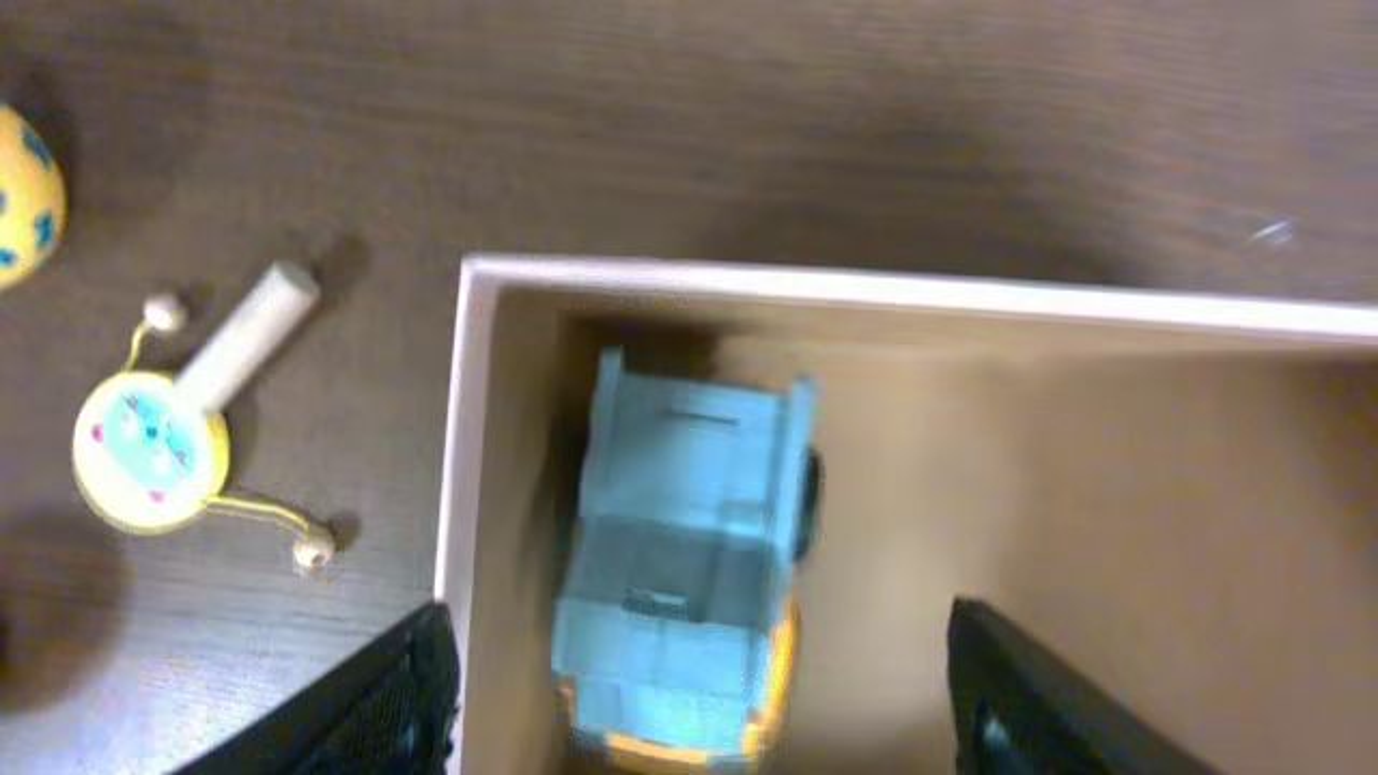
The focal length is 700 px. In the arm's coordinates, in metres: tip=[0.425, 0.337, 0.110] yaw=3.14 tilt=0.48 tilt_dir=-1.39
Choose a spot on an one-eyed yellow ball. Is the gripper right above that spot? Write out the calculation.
One-eyed yellow ball: at (31, 175)
Going straight down, the gripper lands at: (707, 562)
Gap right in the image ≈ -0.211 m
Gap up in the image ≈ 0.104 m
Image right, in the arm's axes = (cos(yaw), sin(yaw)) = (cos(3.14), sin(3.14)) = (-1.000, 0.002)
Image up, in the arm's axes = (-sin(yaw), cos(yaw)) = (-0.002, -1.000)
Move = gap right × image right + gap up × image up = -0.211 × (-1.000, 0.002) + 0.104 × (-0.002, -1.000) = (0.211, -0.104) m
Goal = tip + move = (0.425, 0.337) + (0.211, -0.104) = (0.636, 0.233) m
Length of the move = √(0.211² + (-0.104)²) = 0.235 m
Lined up (within 0.02 m)? 0.235 ≥ 0.02, so no
